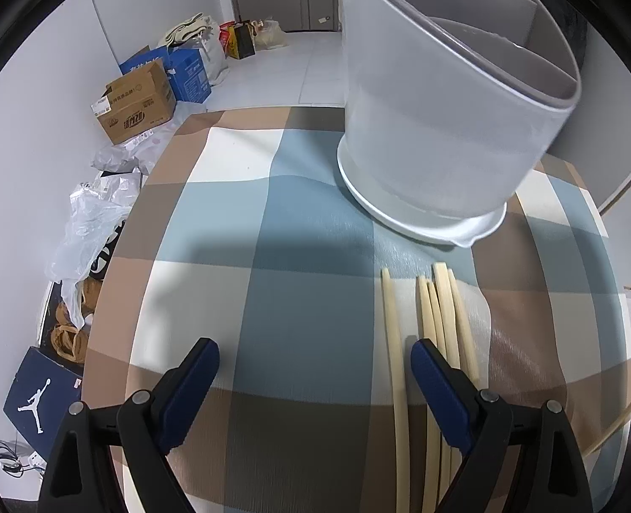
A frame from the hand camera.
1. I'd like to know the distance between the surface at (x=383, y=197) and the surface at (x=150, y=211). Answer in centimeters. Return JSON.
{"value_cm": 15.3}
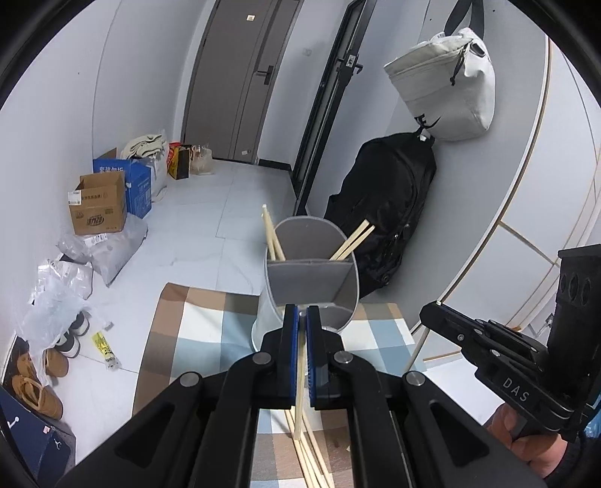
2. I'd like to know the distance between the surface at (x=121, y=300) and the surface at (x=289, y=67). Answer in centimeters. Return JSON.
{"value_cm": 231.6}
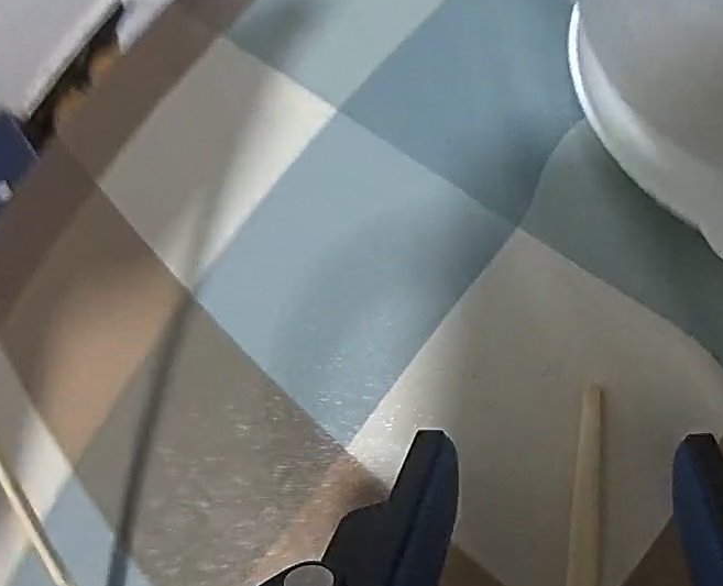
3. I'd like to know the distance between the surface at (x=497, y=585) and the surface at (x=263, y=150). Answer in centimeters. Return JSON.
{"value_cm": 12.5}
